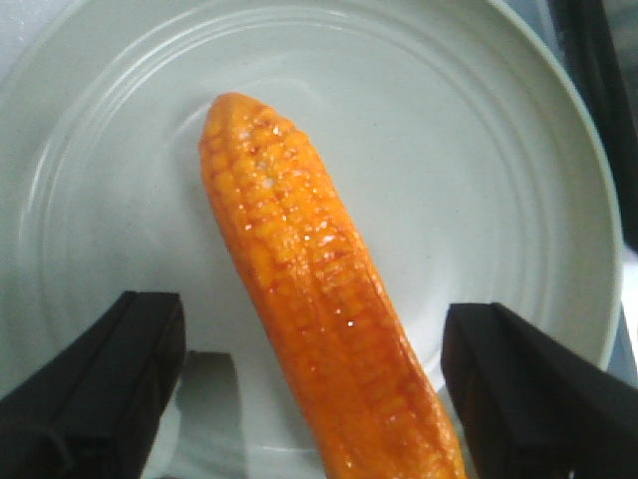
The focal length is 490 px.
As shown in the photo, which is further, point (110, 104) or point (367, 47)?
point (367, 47)

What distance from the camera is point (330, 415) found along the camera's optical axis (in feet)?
0.41

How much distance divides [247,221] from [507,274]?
0.10m

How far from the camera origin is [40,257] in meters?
0.15

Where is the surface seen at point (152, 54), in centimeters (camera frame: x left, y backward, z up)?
(5.4, -15.8, 5.2)

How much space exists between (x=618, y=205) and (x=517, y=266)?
0.04 meters

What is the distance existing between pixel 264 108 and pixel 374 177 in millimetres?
53

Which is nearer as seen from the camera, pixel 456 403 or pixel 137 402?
pixel 137 402

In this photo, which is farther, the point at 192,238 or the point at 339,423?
the point at 192,238

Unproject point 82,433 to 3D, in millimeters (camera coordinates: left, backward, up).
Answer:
(33, -68, -30)

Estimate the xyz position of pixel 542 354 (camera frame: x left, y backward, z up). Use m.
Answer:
(-0.038, -0.084, -0.023)

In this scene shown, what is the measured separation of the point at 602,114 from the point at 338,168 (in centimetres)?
8.9

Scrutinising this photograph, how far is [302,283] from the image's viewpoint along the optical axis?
5.08 inches

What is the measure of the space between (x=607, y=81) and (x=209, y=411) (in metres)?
0.17

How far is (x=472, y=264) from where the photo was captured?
17.6 centimetres

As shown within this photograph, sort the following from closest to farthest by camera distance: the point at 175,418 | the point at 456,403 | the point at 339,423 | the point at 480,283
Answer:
the point at 456,403, the point at 339,423, the point at 175,418, the point at 480,283

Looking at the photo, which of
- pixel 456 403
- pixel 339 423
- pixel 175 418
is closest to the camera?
pixel 456 403

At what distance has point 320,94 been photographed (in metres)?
0.17

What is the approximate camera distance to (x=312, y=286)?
5.08 inches

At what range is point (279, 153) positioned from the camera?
13.4cm

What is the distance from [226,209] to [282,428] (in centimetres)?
7.7

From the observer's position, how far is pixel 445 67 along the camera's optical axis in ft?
0.59

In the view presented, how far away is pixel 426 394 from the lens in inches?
5.09
